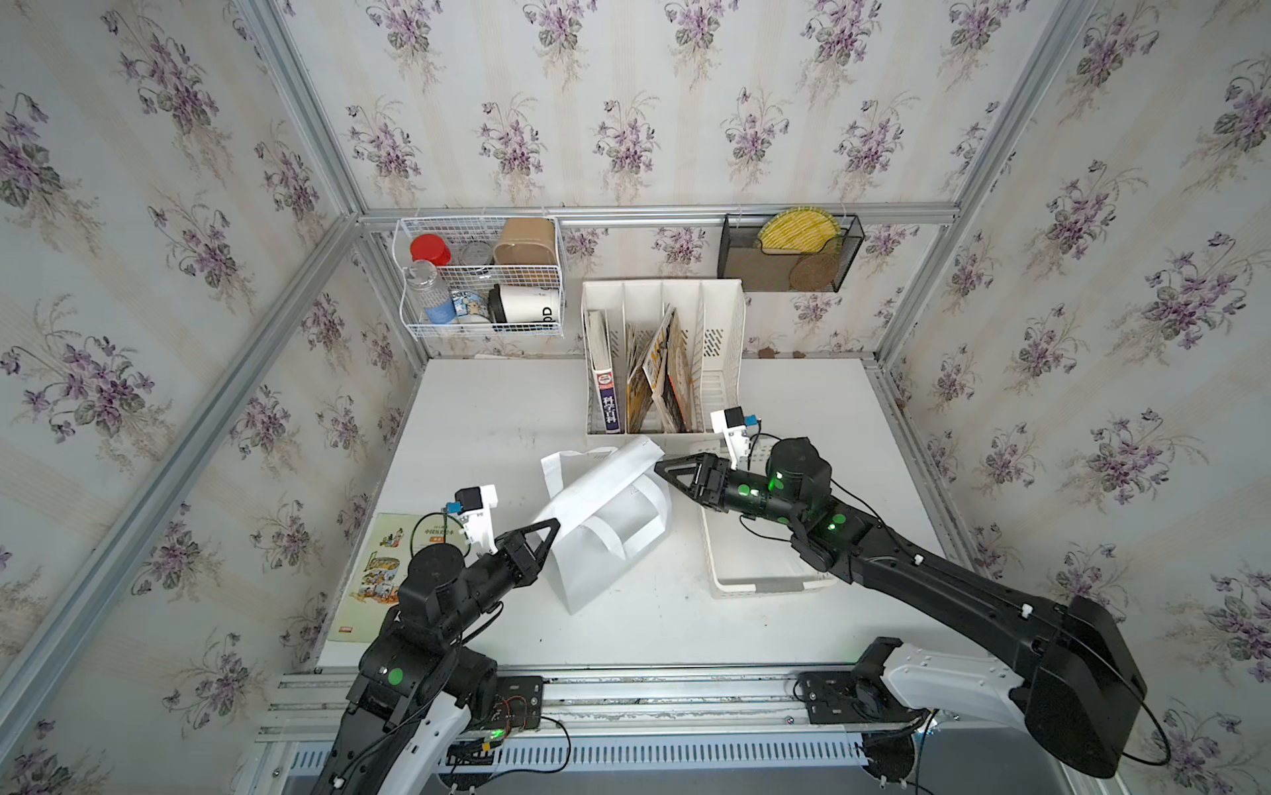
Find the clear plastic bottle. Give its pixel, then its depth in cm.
(431, 297), 92.9 cm
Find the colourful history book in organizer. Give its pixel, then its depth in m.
(678, 398), 0.963 m
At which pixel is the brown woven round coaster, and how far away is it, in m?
(808, 272), 0.988 m
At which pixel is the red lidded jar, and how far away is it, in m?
(431, 247), 0.930 m
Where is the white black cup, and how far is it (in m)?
(510, 304), 0.951 m
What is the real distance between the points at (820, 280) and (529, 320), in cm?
60.4
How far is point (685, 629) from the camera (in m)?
0.833
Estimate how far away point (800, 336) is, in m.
1.236
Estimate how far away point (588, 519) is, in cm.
70.8
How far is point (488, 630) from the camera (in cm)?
61.9
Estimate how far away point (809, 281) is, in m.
1.005
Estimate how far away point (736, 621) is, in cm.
82.6
